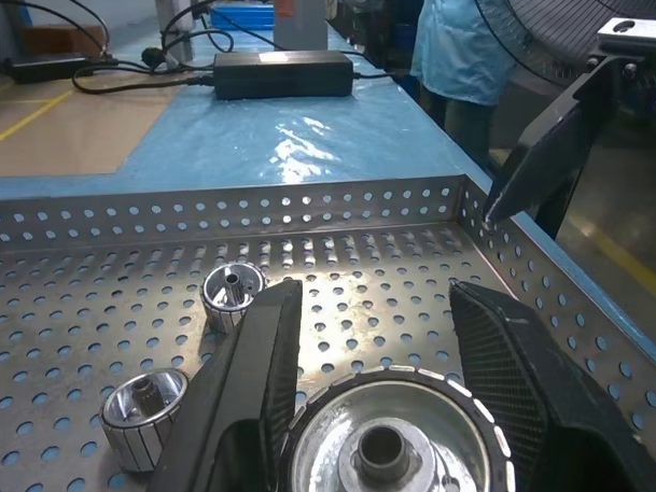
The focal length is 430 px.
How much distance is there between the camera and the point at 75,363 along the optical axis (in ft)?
0.703

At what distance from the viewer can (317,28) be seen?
0.765 m

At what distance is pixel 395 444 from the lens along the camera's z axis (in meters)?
0.069

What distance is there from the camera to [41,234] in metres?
0.294

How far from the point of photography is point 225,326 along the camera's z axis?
231 mm

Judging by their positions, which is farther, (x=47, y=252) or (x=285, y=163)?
(x=285, y=163)

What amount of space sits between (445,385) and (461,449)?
0.036ft

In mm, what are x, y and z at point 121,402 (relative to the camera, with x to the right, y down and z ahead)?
(-85, 64, 170)

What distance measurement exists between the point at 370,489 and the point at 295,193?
258mm

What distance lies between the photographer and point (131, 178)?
1.330ft

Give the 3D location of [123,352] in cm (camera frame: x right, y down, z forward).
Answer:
(-10.8, 5.7, 22.0)

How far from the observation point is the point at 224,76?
2.010 ft

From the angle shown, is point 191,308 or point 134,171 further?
point 134,171

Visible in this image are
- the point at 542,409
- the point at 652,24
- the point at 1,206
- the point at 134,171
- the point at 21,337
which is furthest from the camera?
the point at 134,171

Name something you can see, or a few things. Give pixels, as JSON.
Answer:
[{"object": "light blue coat", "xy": [466, 46]}]

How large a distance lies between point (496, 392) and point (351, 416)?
0.093 feet

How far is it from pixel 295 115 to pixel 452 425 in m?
0.538

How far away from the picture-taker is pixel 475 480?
67mm
